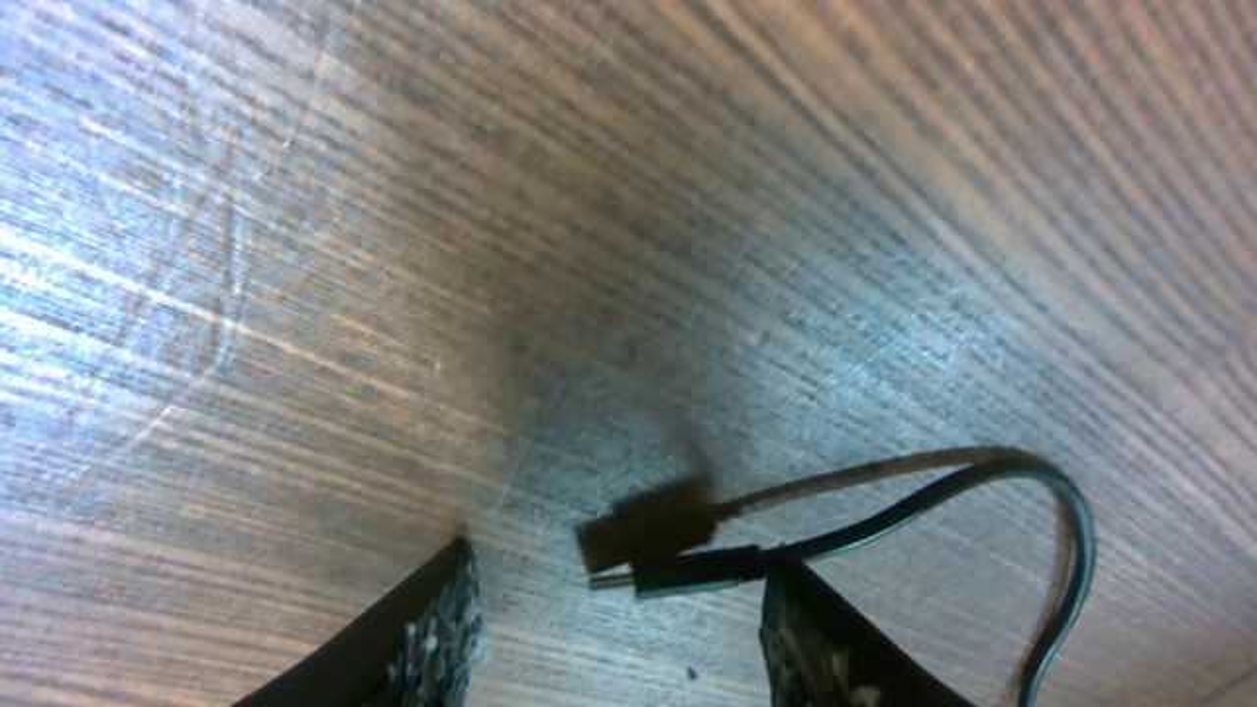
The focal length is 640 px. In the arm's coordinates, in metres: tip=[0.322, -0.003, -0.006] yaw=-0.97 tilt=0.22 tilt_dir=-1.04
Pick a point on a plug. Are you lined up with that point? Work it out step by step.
Plug: pixel (678, 572)
Where the gripper would land: (613, 544)
Gap right in the picture ~ 0.010 m
Gap up in the picture ~ -0.005 m
Picture right, in the arm's axes = (cos(yaw), sin(yaw)) = (cos(-0.97), sin(-0.97)) = (0.565, -0.825)
Picture up, in the arm's axes = (-sin(yaw), cos(yaw)) = (0.825, 0.565)
Move = gap right * picture right + gap up * picture up = 0.010 * (0.565, -0.825) + (-0.005) * (0.825, 0.565) = (0.002, -0.011) m
New position = tip + move = (0.322, -0.003) + (0.002, -0.011) = (0.324, -0.014) m
Distance to move = sqrt(0.002**2 + (-0.011)**2) = 0.011 m
Lined up (within 0.02 m)? 0.011 < 0.02, so yes
